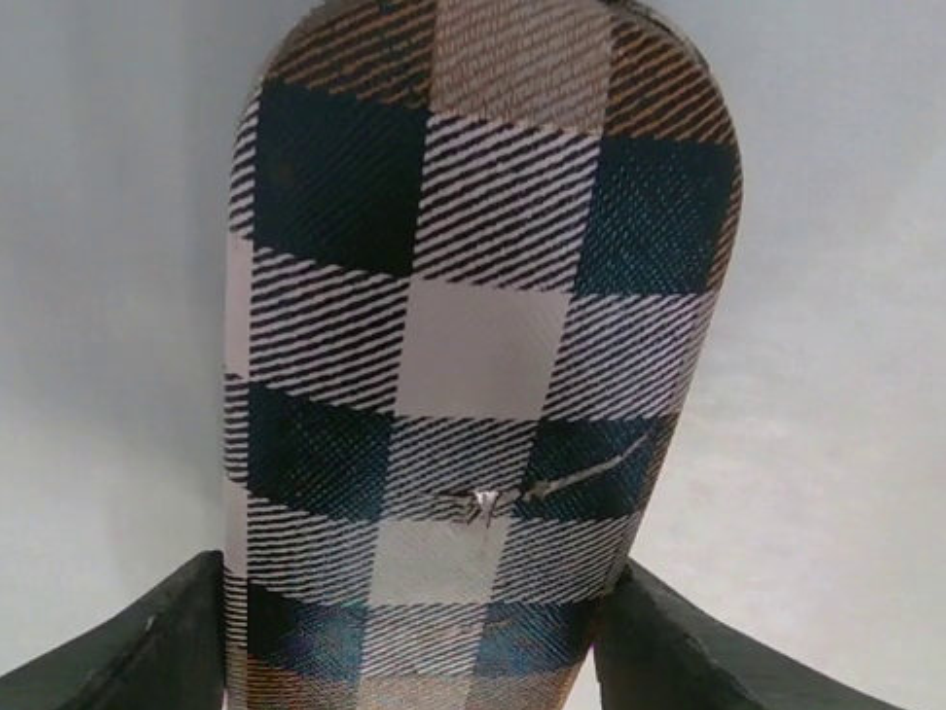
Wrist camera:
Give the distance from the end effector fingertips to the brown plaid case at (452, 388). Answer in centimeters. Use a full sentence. The brown plaid case at (452, 388) lies roughly 5.7 cm from the fingertips.
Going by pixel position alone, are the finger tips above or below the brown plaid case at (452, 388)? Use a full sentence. In the photo, the finger tips are below the brown plaid case at (452, 388).
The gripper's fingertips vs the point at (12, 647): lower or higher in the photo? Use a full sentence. In the photo, the gripper's fingertips appear higher than the point at (12, 647).
